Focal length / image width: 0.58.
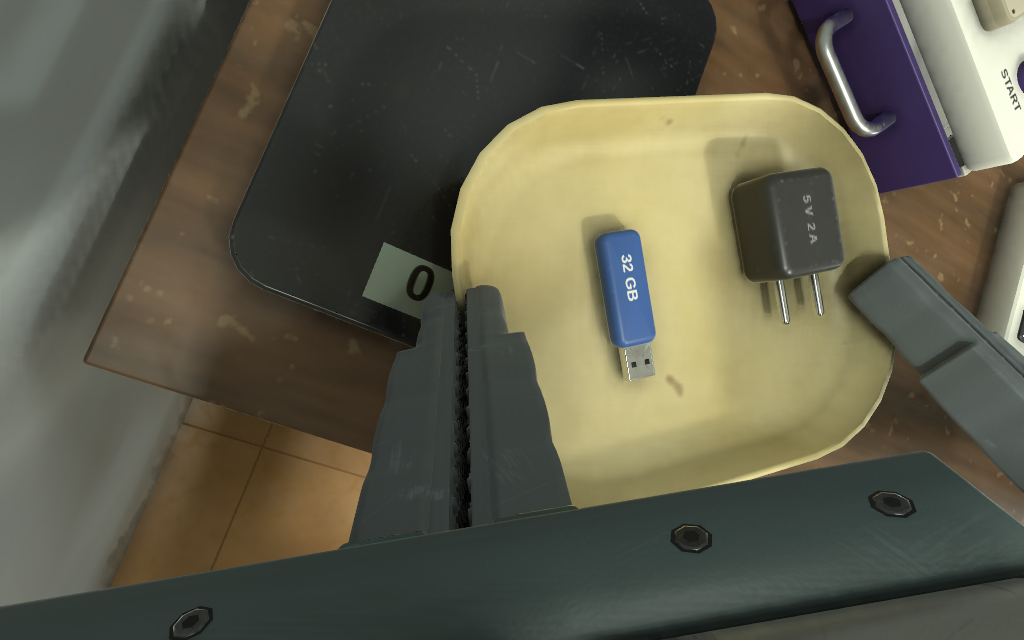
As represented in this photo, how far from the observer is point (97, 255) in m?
0.262

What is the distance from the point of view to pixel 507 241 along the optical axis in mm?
224

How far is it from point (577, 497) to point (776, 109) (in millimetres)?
176

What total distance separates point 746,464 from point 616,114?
0.477 feet

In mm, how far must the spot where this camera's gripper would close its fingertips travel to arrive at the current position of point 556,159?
74

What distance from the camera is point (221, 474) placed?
968 mm

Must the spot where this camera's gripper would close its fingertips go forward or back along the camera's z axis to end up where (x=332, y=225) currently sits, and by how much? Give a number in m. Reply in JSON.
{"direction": "forward", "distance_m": 0.034}

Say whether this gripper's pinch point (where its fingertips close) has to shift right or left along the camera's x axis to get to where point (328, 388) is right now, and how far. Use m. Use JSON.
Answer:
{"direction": "left", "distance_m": 0.063}

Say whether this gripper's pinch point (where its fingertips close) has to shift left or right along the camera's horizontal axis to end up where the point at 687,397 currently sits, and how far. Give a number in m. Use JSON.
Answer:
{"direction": "right", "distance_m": 0.088}

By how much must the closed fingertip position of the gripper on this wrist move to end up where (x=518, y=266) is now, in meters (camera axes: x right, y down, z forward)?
(0.018, -0.021, 0.018)

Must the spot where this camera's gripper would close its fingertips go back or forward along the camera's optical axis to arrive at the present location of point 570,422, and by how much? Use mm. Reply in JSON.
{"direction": "forward", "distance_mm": 24}

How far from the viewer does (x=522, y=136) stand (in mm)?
211

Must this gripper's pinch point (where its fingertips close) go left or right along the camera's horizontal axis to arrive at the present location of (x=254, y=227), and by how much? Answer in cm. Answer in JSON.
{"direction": "left", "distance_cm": 8.3}

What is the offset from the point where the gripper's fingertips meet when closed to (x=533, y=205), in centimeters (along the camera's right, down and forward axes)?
(2.4, -4.4, 2.0)

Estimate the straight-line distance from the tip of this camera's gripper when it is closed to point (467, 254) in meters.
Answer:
0.024

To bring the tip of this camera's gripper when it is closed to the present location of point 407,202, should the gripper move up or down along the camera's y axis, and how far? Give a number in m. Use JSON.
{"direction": "up", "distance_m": 0.050}

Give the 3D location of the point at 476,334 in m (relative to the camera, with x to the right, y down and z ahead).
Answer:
(-0.010, 0.004, 0.165)

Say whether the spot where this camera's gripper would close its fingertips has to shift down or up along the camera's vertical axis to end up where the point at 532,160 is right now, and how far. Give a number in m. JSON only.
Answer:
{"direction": "up", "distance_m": 0.060}

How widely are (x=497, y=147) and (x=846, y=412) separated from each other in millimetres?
188

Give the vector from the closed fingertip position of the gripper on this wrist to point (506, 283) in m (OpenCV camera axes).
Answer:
(0.014, -0.014, 0.016)
